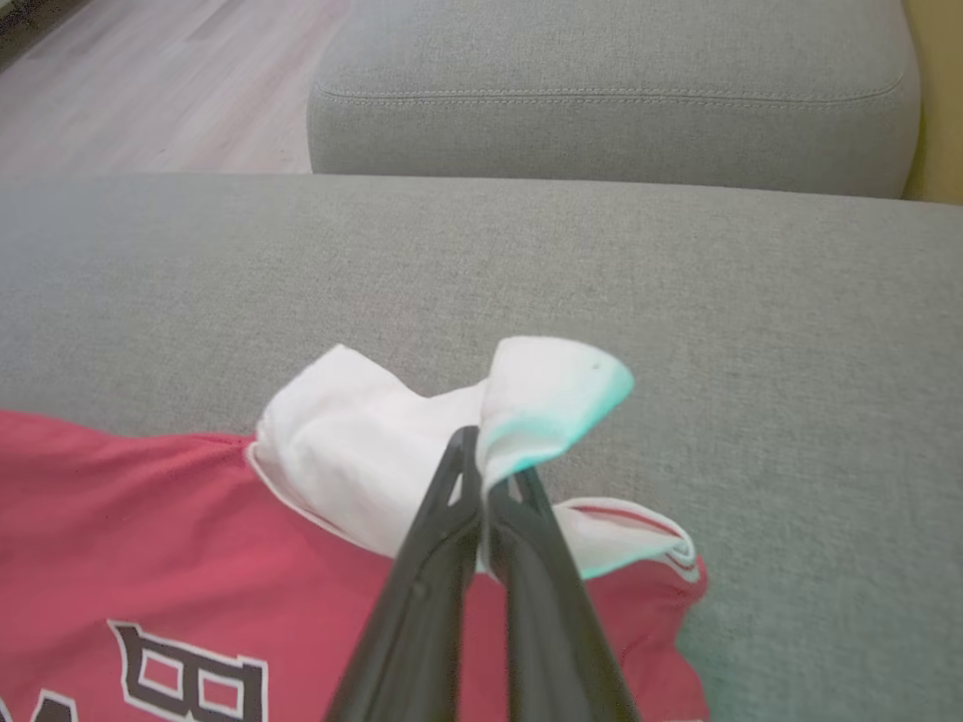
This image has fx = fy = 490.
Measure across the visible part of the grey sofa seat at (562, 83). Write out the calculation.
True span ≈ 52.6 cm
Edge pixels: (317, 73), (918, 99)
Apparent span = sqrt((918 - 317)^2 + (99 - 73)^2) = 602 px
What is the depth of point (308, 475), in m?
0.145
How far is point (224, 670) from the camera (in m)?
0.168
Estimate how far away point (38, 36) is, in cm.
175.9
